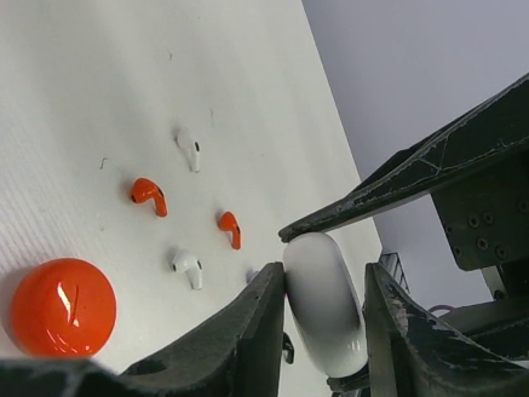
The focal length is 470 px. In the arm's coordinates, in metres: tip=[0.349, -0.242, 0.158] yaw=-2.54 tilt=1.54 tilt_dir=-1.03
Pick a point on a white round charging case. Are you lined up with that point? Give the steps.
White round charging case: pixel (326, 324)
Going straight down, the gripper lands at: (38, 334)
Offset right in the picture ≈ 0.001 m
Offset up in the picture ≈ -0.018 m (measured in the arm's xy plane; from this camera angle, the point appears above the landing spot)
Picture right, in the arm's axes = (cos(yaw), sin(yaw)) = (cos(-2.54), sin(-2.54)) = (-0.824, -0.566)
Picture up, in the arm's axes = (-sin(yaw), cos(yaw)) = (0.566, -0.824)
Move = offset right × picture right + offset up × picture up = 0.001 × (-0.824, -0.566) + (-0.018) × (0.566, -0.824) = (-0.011, 0.014) m
Goal = tip + move = (0.349, -0.242) + (-0.011, 0.014) = (0.338, -0.228) m
Distance to move = √((-0.011)² + 0.014²) = 0.018 m
Lined up (within 0.02 m)? 0.018 < 0.02, so yes
